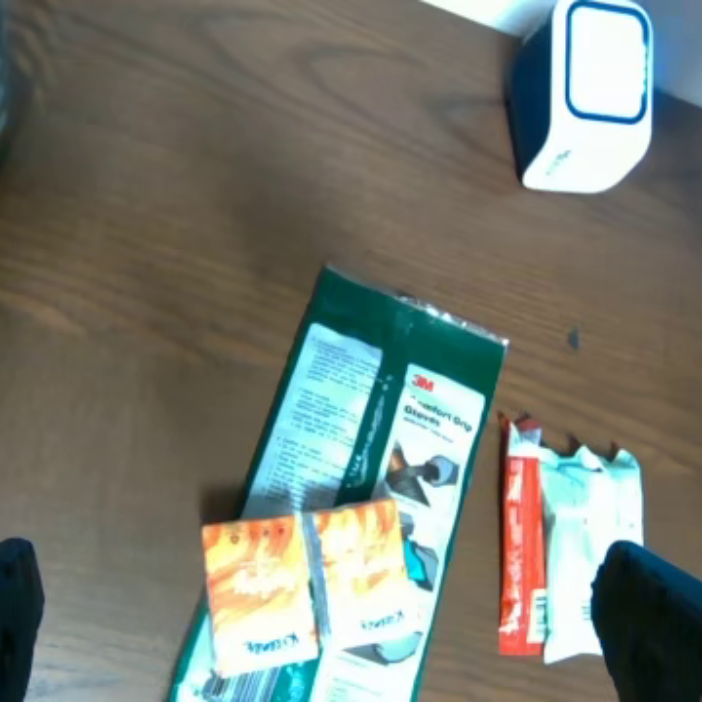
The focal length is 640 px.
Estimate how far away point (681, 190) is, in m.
0.55
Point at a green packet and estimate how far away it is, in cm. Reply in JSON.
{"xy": [375, 422], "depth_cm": 40.5}
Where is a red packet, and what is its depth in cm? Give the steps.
Pixel: (523, 621)
Edge pixels: (522, 420), (522, 654)
Size in the image = 654 - 420 = 234 px
Physical size ~ 14.8 cm
Distance = focal length * physical size / size in the image = 640 * 14.8 / 234 = 40.5 cm
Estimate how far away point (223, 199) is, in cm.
43.1
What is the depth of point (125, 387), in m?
0.38
